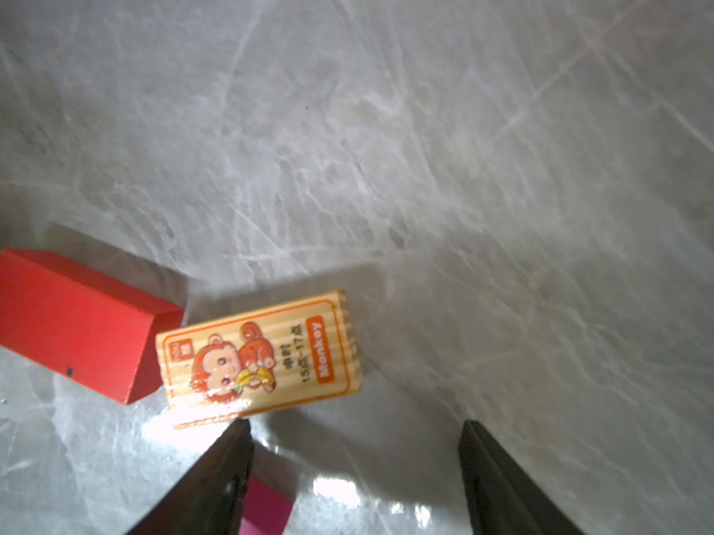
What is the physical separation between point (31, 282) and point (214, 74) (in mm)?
91

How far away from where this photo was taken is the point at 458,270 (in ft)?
0.328

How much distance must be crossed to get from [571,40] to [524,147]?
3.5 centimetres

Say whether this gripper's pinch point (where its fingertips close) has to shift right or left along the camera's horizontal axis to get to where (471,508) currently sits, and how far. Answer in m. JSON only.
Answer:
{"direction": "right", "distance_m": 0.033}

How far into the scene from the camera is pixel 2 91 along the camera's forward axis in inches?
4.65

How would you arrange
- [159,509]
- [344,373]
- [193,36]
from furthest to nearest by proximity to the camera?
[193,36] → [344,373] → [159,509]

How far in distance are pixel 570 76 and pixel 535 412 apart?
102 millimetres

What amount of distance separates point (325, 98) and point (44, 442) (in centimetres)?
16.0

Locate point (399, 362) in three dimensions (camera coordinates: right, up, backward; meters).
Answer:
(0.014, -0.030, -0.101)

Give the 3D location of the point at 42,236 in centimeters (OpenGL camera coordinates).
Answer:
(-12.2, 1.1, -11.5)

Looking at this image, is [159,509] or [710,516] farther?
[710,516]

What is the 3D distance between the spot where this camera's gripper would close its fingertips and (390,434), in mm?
12

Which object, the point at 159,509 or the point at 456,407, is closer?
the point at 159,509

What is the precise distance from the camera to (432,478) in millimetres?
100

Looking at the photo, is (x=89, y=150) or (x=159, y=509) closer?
(x=159, y=509)

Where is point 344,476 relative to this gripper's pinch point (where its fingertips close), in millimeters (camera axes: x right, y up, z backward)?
(-5, -16, -7)

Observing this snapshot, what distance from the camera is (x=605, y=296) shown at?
95mm

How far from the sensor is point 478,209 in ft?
0.327

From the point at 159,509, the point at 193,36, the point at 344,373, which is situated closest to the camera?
the point at 159,509

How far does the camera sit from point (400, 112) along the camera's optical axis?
103 mm

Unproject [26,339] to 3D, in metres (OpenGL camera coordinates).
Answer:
(-0.109, -0.022, -0.099)

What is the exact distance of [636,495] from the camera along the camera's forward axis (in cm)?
9.4

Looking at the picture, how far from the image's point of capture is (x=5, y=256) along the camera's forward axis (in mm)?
100

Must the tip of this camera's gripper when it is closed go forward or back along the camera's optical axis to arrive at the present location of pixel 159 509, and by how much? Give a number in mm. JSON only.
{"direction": "back", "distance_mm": 34}

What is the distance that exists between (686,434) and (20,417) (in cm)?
23.3

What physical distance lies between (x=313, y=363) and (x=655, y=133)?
0.411 ft

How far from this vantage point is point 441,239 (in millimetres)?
101
